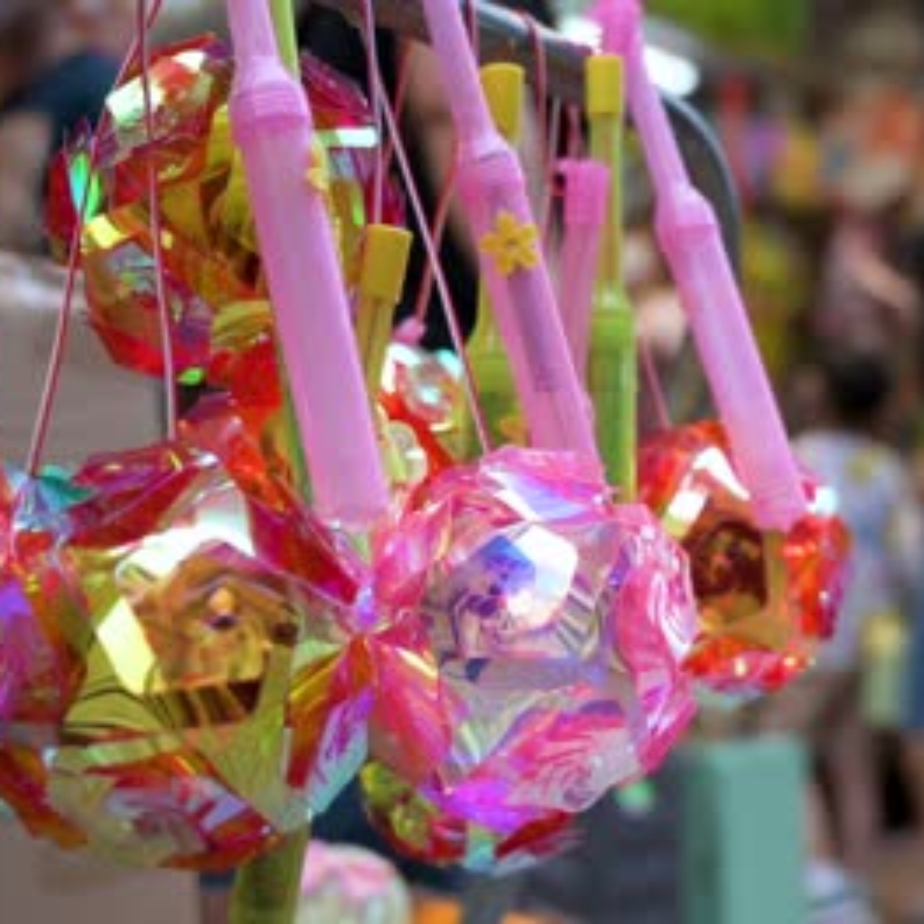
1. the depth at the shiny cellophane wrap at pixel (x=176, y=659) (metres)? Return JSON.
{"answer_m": 1.22}
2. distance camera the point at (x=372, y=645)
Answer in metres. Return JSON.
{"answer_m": 1.31}
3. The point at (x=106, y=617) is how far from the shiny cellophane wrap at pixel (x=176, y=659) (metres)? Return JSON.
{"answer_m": 0.04}
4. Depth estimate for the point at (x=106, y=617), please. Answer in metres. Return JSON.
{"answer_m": 1.23}
